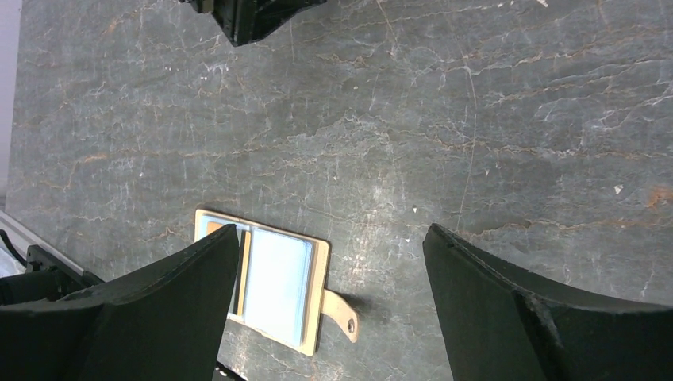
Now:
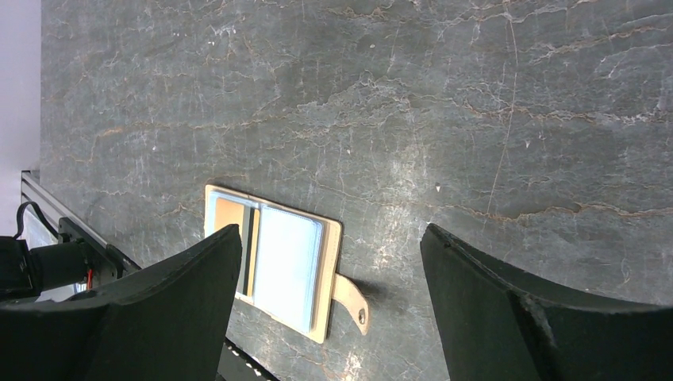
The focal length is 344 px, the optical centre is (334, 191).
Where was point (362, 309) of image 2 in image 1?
[351, 319]
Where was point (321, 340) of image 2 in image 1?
[310, 353]
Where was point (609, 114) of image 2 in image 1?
[547, 149]
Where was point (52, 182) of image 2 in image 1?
[21, 208]
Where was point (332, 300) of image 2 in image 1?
[321, 314]
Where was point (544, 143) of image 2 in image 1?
[500, 171]
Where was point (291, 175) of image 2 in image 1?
[281, 200]
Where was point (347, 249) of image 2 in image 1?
[334, 266]
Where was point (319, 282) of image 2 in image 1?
[309, 297]
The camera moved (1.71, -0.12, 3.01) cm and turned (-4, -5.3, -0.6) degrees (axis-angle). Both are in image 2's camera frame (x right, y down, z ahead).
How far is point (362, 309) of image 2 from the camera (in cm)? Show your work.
Match in image 1: (351, 319)
Lens distortion: small
Without the rotation = (351, 319) rotated by (4, 5.3, 0.6) degrees = (381, 294)
Parallax in x = 381 - 362 = 19 px
Pixels from centre = 381 - 334 = 47 px
Depth = (focal length * move right - pixels from centre * move ahead) / parallax = (344 * 1.71 - 47 * 3.01) / 19 = (588.24 - 141.47) / 19 = 446.77 / 19 = 23.5 cm
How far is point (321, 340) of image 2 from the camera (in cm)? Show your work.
Match in image 1: (310, 353)
Lens distortion: small
Without the rotation = (310, 353) rotated by (4, 5.3, 0.6) degrees = (341, 324)
Parallax in x = 341 - 321 = 20 px
Pixels from centre = 341 - 334 = 7 px
Depth = (focal length * move right - pixels from centre * move ahead) / parallax = (344 * 1.71 - 7 * 3.01) / 20 = (588.24 - 21.07) / 20 = 567.17 / 20 = 28.4 cm
